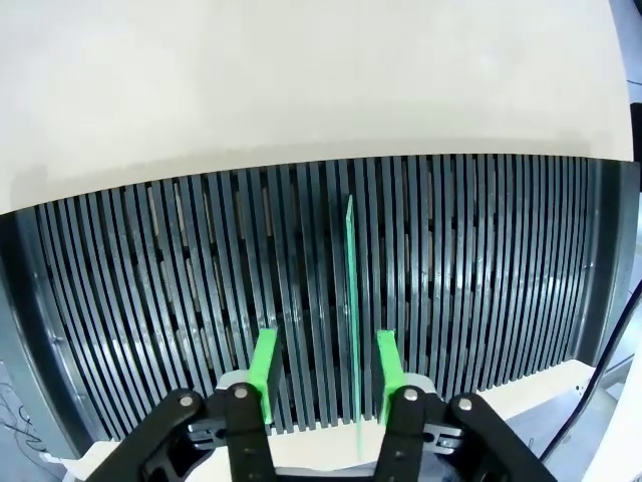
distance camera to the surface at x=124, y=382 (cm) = 20
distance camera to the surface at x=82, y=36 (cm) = 17
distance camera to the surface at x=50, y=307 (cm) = 18
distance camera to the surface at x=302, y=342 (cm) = 21
